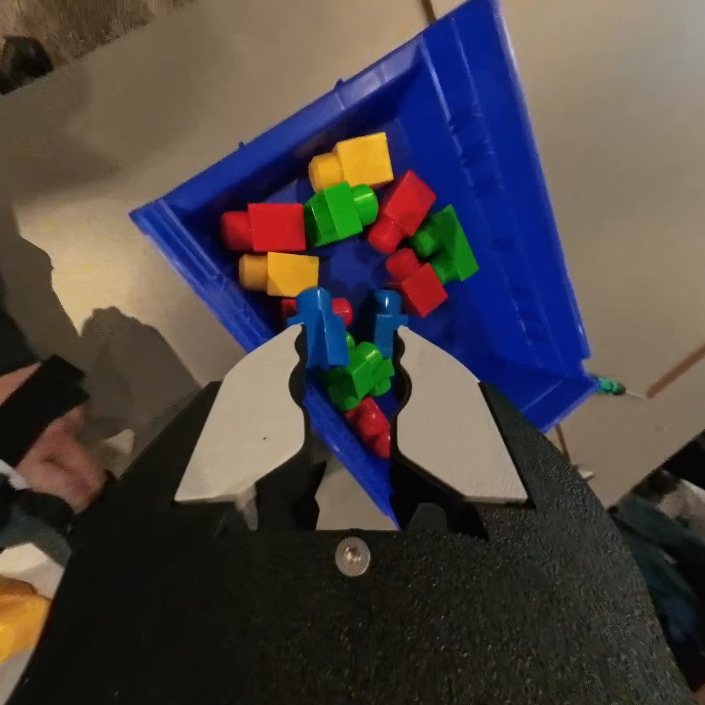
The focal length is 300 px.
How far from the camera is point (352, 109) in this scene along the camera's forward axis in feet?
0.635

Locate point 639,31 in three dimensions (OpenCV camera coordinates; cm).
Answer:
(27.7, -30.9, 28.5)

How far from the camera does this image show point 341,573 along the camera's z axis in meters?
0.047

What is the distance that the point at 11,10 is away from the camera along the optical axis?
0.643 m

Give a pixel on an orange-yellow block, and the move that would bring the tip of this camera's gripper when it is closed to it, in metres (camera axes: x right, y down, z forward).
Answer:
(19, 618), offset (-0.195, 0.165, 0.030)

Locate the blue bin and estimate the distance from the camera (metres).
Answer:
[477,160], 0.211 metres

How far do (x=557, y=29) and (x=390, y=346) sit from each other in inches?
12.47

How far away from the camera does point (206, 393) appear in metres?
0.088

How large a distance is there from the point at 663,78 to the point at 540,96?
0.522 feet

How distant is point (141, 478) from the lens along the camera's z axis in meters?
0.064

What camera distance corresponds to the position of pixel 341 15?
217mm

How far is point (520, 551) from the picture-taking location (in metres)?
0.052

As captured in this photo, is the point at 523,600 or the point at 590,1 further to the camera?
the point at 590,1

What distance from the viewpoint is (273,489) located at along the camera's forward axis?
0.214ft

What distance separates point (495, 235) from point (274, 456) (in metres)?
0.246

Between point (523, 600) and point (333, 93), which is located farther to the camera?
point (333, 93)

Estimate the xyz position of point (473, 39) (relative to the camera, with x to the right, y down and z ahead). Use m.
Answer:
(0.069, -0.179, 0.169)

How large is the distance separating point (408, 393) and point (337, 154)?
0.655 ft

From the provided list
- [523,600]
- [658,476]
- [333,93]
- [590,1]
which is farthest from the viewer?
[658,476]
